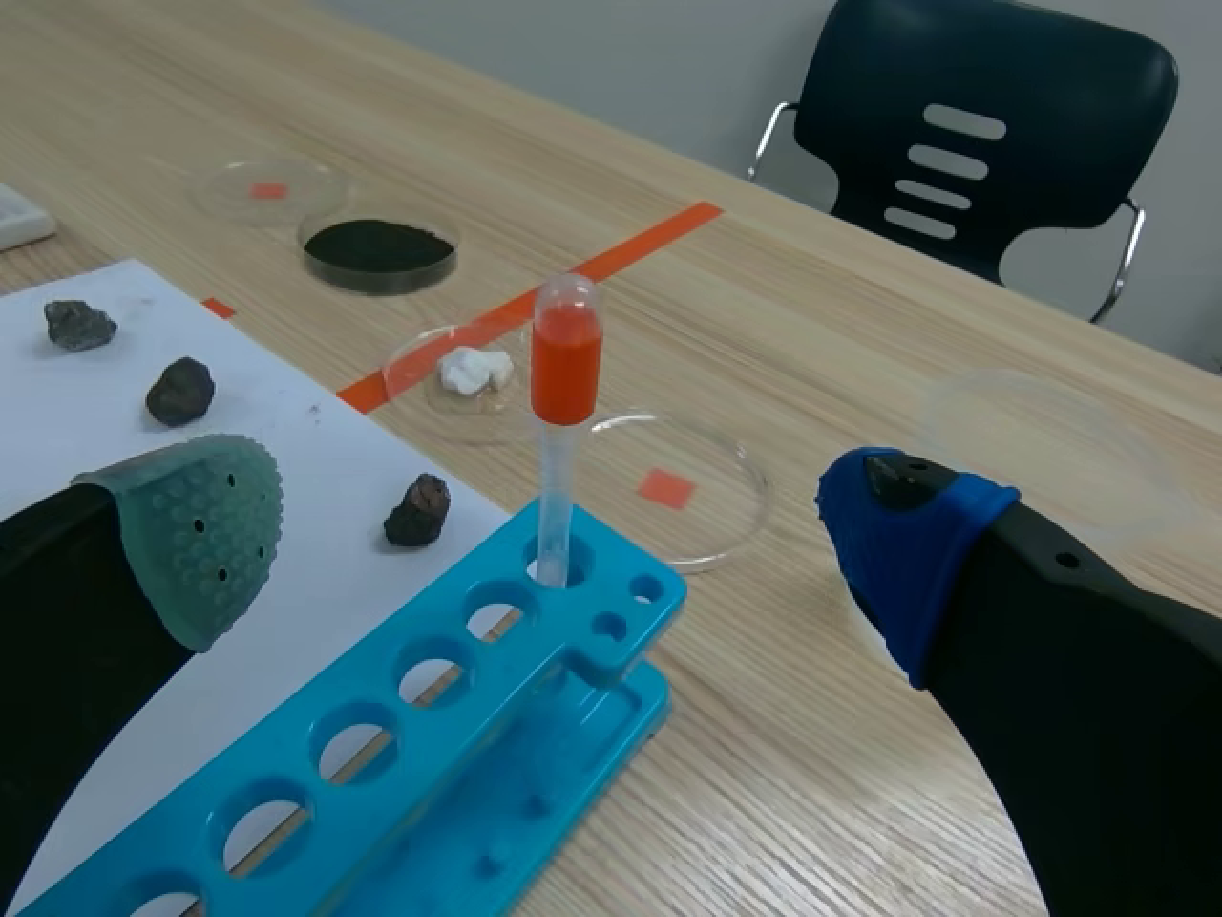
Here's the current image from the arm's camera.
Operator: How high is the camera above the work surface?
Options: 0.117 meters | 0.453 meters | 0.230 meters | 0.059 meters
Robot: 0.230 meters
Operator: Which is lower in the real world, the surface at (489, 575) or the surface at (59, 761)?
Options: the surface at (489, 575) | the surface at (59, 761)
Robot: the surface at (489, 575)
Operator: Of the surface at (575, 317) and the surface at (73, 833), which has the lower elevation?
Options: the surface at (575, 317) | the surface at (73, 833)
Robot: the surface at (73, 833)
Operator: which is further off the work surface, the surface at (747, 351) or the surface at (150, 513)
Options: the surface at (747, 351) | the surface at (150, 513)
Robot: the surface at (150, 513)
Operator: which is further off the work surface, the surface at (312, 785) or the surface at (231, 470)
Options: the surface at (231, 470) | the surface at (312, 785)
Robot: the surface at (231, 470)
